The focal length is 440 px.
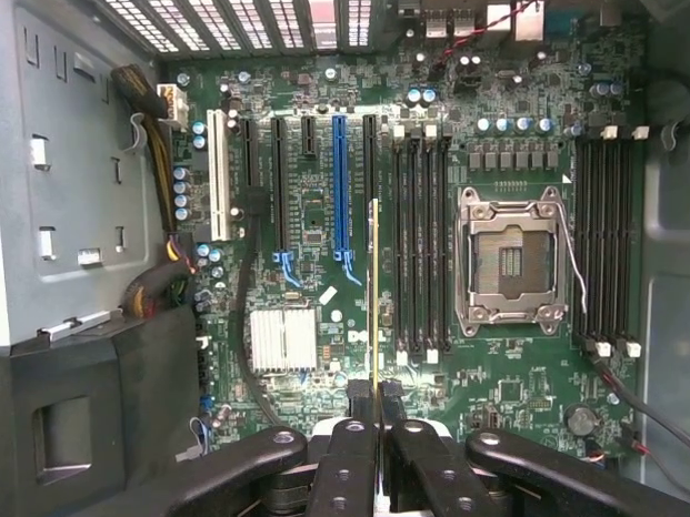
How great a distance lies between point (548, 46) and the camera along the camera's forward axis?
11.51 inches

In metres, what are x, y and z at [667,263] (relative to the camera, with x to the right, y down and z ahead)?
(0.209, 0.003, 0.280)

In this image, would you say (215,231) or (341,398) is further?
(341,398)

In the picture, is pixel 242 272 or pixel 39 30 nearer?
pixel 39 30

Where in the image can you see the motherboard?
(312, 156)

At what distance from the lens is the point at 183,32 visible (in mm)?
258

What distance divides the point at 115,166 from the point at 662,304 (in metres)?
0.349

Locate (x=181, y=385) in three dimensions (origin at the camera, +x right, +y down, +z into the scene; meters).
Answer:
(-0.098, 0.076, 0.261)

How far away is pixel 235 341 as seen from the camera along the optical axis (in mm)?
310

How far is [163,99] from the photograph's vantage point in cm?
26.7

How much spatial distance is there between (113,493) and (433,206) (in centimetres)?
24.0

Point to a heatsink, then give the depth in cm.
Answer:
(283,337), 30.3 cm

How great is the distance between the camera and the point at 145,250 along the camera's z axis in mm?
276

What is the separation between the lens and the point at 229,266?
0.306 metres

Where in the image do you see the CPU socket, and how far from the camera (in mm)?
[512,257], 300 mm

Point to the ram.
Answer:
[377,291]

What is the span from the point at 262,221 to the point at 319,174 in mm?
51

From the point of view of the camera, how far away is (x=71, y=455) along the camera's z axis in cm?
18.2

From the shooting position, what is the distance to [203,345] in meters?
0.306

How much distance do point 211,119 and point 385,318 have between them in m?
0.177

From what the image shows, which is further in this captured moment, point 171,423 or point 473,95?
point 473,95
